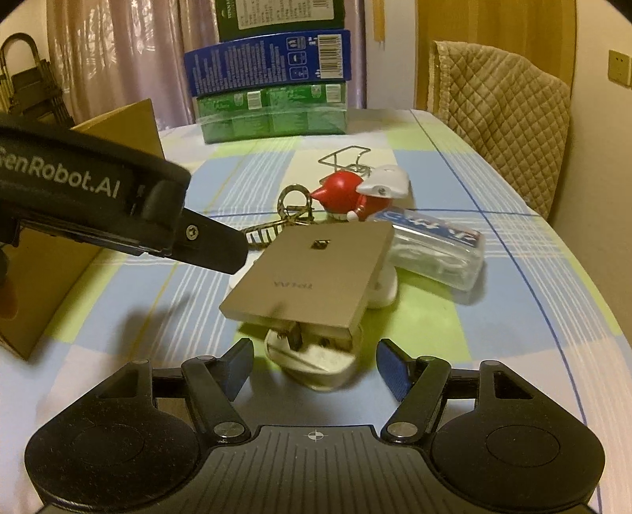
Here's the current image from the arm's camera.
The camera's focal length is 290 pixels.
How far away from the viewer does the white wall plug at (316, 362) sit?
14.8 cm
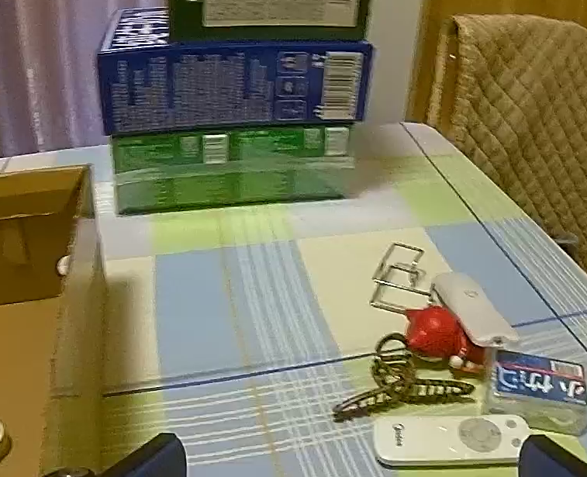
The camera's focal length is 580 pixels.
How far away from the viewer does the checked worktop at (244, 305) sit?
51.6 cm
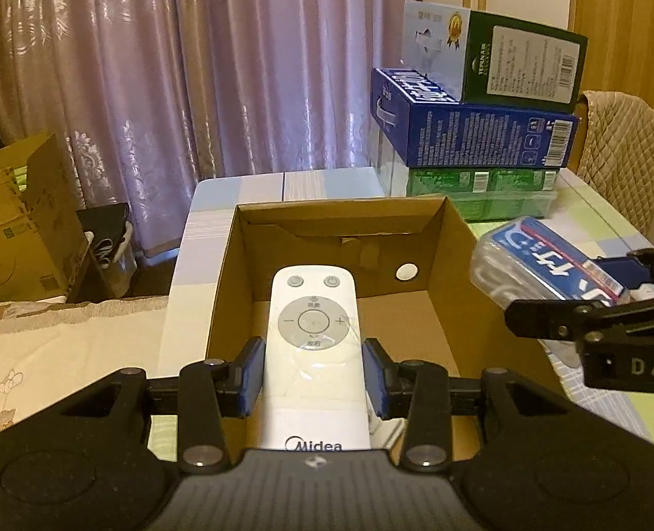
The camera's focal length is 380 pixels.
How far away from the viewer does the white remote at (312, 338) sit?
15.7 cm
